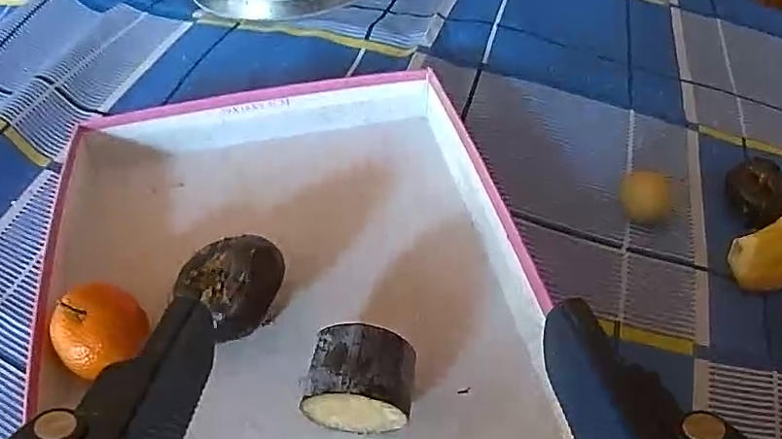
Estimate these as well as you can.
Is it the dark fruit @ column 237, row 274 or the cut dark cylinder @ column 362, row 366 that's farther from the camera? the dark fruit
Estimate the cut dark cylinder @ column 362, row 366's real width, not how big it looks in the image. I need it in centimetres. 3.4 centimetres
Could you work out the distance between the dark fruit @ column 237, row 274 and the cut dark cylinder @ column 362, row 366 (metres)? 0.060 metres
